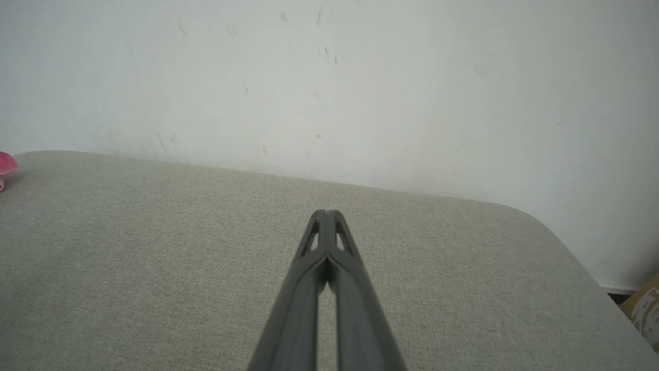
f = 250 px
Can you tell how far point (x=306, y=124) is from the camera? Around 53 cm
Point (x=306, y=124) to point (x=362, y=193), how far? Around 20 cm
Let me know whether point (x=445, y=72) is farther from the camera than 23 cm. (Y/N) Y
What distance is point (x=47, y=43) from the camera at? Around 50 cm
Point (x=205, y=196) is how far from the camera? Around 39 cm
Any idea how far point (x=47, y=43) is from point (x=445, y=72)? Around 81 cm
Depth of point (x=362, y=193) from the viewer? Around 43 cm
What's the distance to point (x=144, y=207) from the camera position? Around 35 cm
